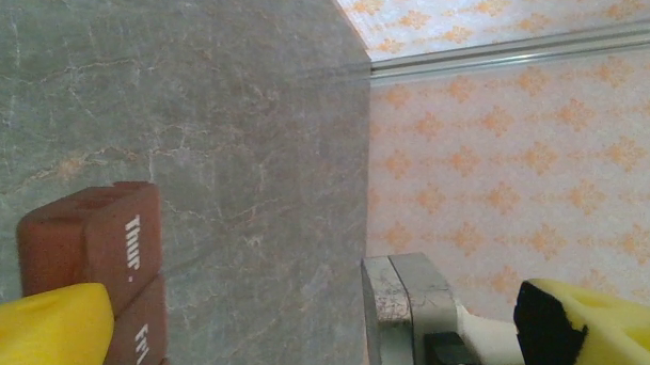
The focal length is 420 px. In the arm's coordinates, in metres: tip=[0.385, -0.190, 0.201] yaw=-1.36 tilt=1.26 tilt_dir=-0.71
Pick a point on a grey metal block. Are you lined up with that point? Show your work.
Grey metal block: at (401, 317)
Where the gripper would land if lowered straight down: (140, 288)
Error right in the picture: about 0.025 m
Error up in the picture: about -0.007 m
Picture right, in the arm's axes = (cos(yaw), sin(yaw)) = (cos(-1.36), sin(-1.36)) = (0.209, -0.978)
Picture up, in the arm's axes = (-sin(yaw), cos(yaw)) = (0.978, 0.209)
Move = error right * picture right + error up * picture up = 0.025 * (0.209, -0.978) + (-0.007) * (0.978, 0.209) = (-0.002, -0.026) m
New position = tip + move = (0.385, -0.190) + (-0.002, -0.026) = (0.383, -0.216) m
Length of the move = sqrt((-0.002)^2 + (-0.026)^2) = 0.026 m
Lined up (within 0.02 m)? 0.026 >= 0.02, so no
